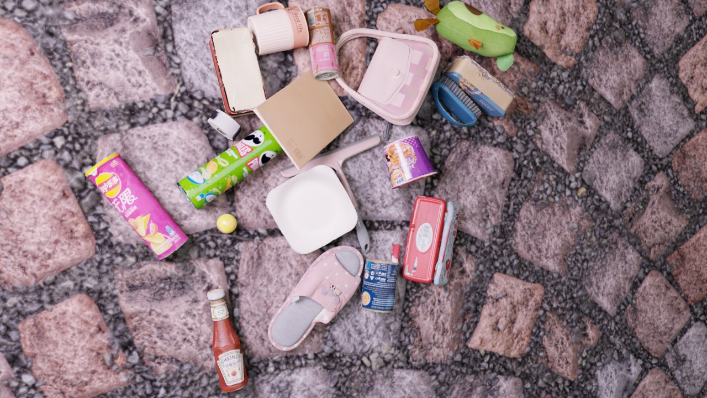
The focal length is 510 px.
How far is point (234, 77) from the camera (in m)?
0.991
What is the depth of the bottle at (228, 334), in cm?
103.3
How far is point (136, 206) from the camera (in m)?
0.934
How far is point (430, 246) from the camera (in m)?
1.157
